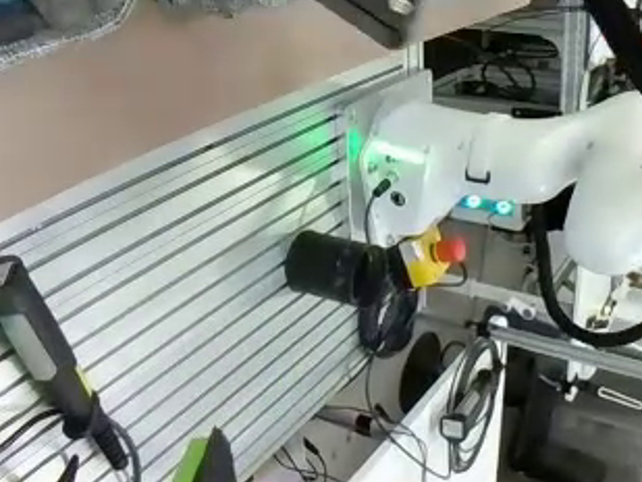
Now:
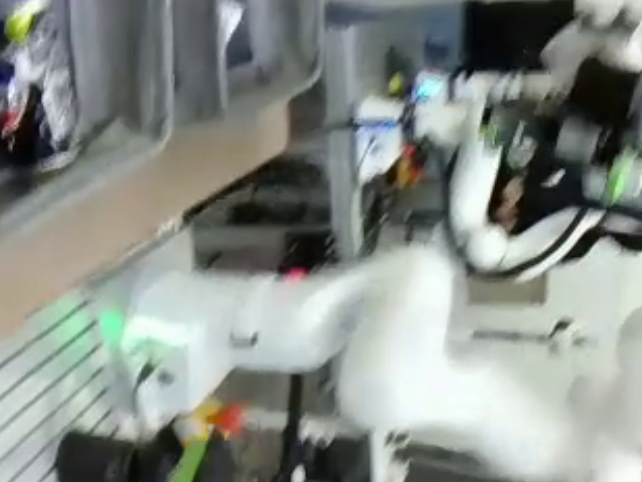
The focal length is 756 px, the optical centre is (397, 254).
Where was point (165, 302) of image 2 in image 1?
[405, 128]
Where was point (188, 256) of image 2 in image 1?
[428, 93]
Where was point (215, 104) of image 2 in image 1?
out of view
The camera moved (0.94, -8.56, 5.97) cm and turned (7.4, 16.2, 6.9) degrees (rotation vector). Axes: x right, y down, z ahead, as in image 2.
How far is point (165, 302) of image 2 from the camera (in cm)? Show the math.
Same point in image 1: (405, 128)
Lens distortion: too large to triangulate
Estimated depth ≈ 91.2 cm
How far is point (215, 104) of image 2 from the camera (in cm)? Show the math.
Same point in image 1: out of view, so can't triangulate
Estimated depth ≈ 66.7 cm
